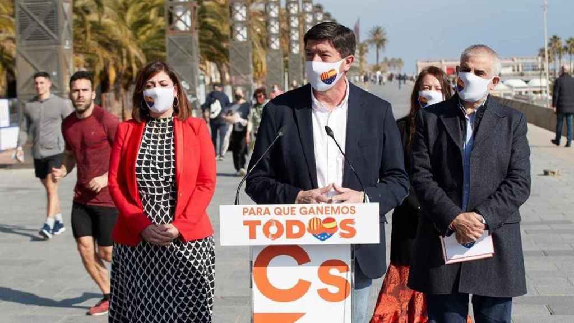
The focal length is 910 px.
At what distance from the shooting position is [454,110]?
14.3 feet

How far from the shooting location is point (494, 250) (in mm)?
4215

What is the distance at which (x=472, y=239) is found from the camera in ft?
13.5

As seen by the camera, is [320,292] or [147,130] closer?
[320,292]

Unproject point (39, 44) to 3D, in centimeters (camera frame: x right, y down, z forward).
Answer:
(-486, -231, 1784)

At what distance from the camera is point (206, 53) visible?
40.9 meters

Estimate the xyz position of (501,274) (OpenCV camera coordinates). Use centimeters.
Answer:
(100, 52, 421)

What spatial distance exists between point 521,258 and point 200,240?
1.68 meters

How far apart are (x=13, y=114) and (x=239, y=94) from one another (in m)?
10.5

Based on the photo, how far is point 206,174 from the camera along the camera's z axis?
4.89 metres

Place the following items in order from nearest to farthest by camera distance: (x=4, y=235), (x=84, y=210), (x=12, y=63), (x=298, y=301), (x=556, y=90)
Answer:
1. (x=298, y=301)
2. (x=84, y=210)
3. (x=4, y=235)
4. (x=556, y=90)
5. (x=12, y=63)

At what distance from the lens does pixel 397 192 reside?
3.97m

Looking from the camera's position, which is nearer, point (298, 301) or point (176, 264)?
point (298, 301)

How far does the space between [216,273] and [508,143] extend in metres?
4.35

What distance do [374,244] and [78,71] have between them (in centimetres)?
367

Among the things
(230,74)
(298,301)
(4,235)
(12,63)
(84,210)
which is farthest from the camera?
(230,74)

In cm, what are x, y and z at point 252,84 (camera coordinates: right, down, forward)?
(-130, -289, 3428)

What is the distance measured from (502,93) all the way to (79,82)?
73895 mm

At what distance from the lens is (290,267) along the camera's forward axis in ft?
11.8

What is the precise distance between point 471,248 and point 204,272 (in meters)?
1.47

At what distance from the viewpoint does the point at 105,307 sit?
6812 millimetres

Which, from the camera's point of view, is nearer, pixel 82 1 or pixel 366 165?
pixel 366 165

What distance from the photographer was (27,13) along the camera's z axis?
17828mm
